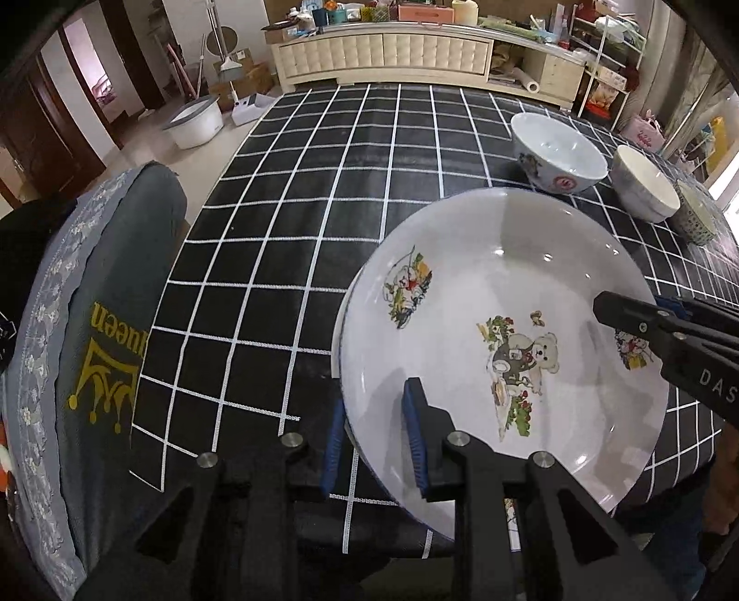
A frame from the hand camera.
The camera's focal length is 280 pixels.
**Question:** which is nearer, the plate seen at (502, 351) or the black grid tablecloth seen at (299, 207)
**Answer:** the plate

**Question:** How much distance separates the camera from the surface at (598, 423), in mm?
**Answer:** about 113 mm

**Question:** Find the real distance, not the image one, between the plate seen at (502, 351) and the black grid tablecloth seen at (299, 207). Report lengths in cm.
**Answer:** about 20.9 cm

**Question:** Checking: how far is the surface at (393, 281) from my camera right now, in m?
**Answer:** about 0.127 m

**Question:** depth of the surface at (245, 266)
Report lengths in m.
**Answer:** about 0.221 m

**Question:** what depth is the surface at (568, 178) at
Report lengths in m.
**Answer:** about 0.188 m

